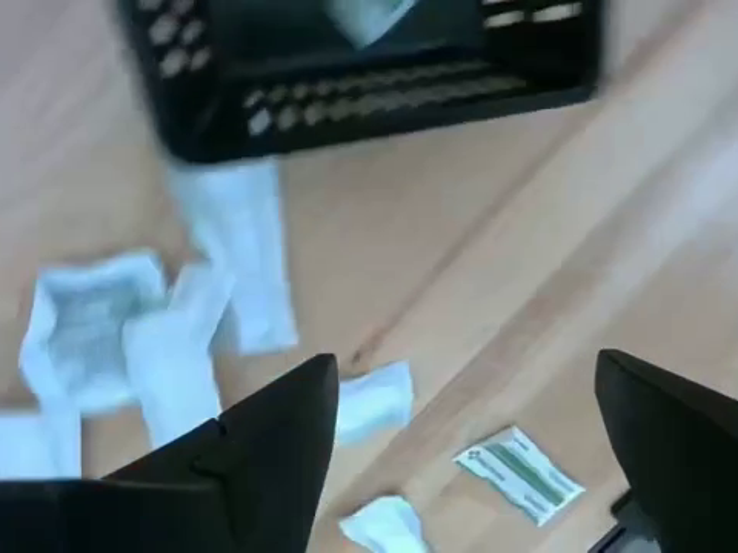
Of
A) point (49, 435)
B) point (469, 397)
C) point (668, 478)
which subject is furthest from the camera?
point (469, 397)

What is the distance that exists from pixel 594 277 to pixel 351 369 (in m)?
0.12

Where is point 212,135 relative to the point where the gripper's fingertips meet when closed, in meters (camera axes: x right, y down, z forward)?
(-0.057, -0.053, 0.012)

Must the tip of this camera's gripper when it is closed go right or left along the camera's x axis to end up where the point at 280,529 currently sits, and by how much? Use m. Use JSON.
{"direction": "left", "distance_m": 0.034}

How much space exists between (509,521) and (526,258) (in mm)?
159

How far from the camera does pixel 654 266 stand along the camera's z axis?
0.22m

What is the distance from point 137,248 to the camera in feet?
0.55

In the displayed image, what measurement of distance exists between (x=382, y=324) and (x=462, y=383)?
5.1 centimetres

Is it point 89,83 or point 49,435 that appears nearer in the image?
point 89,83

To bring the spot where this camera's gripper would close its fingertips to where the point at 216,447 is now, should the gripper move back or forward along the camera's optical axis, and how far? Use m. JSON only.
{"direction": "back", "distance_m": 0.042}

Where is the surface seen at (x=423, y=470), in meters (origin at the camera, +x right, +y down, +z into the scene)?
(0.027, 0.094, 0.237)

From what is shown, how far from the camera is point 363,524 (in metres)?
0.24

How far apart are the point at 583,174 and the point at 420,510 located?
0.18m

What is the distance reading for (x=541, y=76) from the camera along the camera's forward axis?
137 millimetres

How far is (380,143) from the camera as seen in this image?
6.71 inches

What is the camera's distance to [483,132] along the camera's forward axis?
17.7cm

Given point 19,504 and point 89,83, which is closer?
point 19,504

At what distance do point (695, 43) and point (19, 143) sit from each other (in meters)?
0.23

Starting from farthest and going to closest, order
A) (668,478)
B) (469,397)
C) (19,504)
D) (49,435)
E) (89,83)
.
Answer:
(469,397) → (49,435) → (89,83) → (668,478) → (19,504)

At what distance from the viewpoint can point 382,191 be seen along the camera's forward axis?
17.7cm

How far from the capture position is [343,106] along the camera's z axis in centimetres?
12.8

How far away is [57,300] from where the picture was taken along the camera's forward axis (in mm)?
166

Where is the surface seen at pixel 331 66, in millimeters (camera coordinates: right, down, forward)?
(-11, -64, 154)

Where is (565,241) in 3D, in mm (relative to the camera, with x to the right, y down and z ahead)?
(83, -15, 204)

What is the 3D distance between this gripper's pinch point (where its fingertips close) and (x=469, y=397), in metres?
0.12

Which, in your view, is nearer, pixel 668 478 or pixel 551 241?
pixel 668 478

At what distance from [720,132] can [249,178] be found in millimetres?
196
